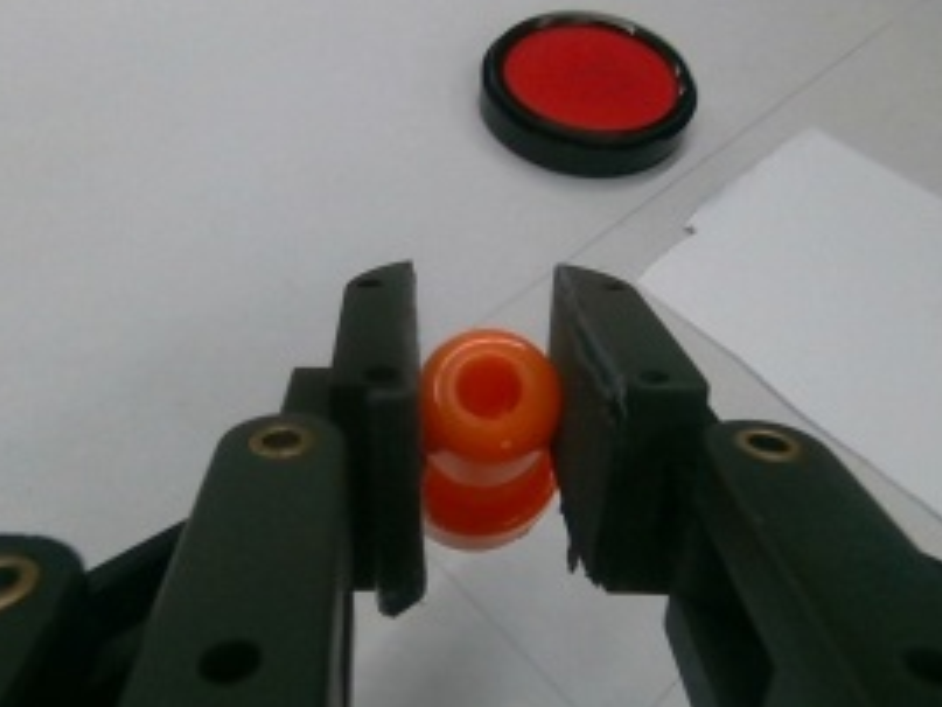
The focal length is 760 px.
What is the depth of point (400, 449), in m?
0.084
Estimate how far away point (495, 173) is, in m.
0.232
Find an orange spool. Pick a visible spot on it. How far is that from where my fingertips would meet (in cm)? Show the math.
Where the fingertips would meet: at (464, 370), depth ≈ 10.8 cm
Orange spool: at (488, 379), depth ≈ 10.5 cm
Forward = object depth − fingertip depth = 10.5 − 10.8 = -0.3 cm
Right of the fingertips ≈ 0.3 cm
Down from the fingertips ≈ 0.1 cm
Total distance = √(forward² + right² + down²) = √((-0.3)² + 0.3² + 0.1²) = 0.4 cm
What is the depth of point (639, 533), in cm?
8.8
